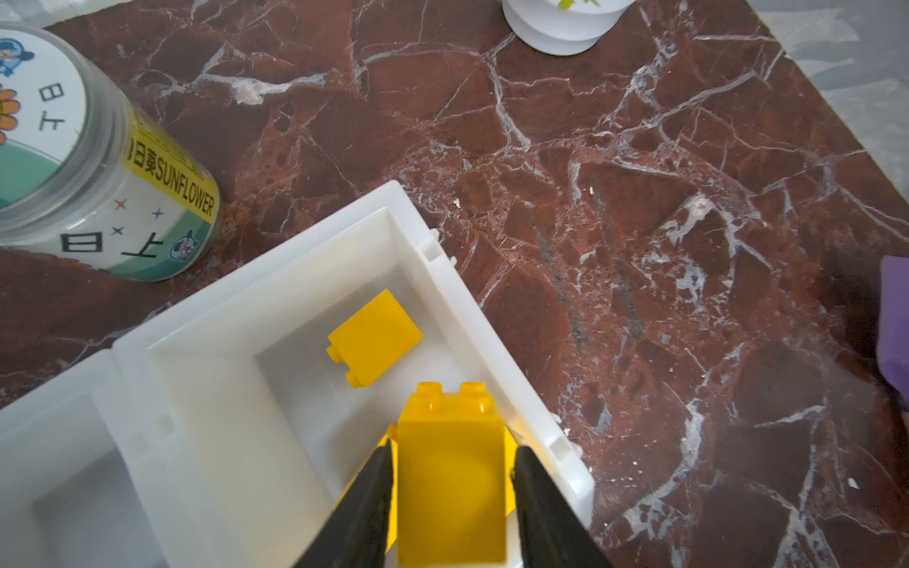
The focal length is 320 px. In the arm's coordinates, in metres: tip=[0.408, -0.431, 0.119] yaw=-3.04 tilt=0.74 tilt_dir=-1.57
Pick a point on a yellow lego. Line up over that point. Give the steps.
Yellow lego: pixel (450, 471)
Where the gripper would land: (450, 467)
Gap right in the image ≈ -0.001 m
Gap up in the image ≈ 0.002 m
Image right, in the arm's axes = (cos(yaw), sin(yaw)) = (cos(-3.04), sin(-3.04)) = (-0.995, -0.101)
Image up, in the arm's axes = (-sin(yaw), cos(yaw)) = (0.101, -0.995)
Move = gap right × image right + gap up × image up = -0.001 × (-0.995, -0.101) + 0.002 × (0.101, -0.995) = (0.001, -0.002) m
Target = tip + move = (0.408, -0.431) + (0.001, -0.002) = (0.409, -0.433) m
Length of the move = √(0.001² + (-0.002)²) = 0.002 m
Lined up to begin with (within 0.02 m)? 0.002 < 0.02, so yes
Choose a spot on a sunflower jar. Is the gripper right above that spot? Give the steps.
Sunflower jar: pixel (99, 163)
Where the gripper would land: (450, 467)
Gap right in the image ≈ -0.139 m
Gap up in the image ≈ 0.102 m
Image right, in the arm's axes = (cos(yaw), sin(yaw)) = (cos(-3.04), sin(-3.04)) = (-0.995, -0.101)
Image up, in the arm's axes = (-sin(yaw), cos(yaw)) = (0.101, -0.995)
Move = gap right × image right + gap up × image up = -0.139 × (-0.995, -0.101) + 0.102 × (0.101, -0.995) = (0.149, -0.087) m
Target = tip + move = (0.408, -0.431) + (0.149, -0.087) = (0.557, -0.518) m
Length of the move = √(0.149² + (-0.087)²) = 0.173 m
Lined up (within 0.02 m)? 0.173 ≥ 0.02, so no
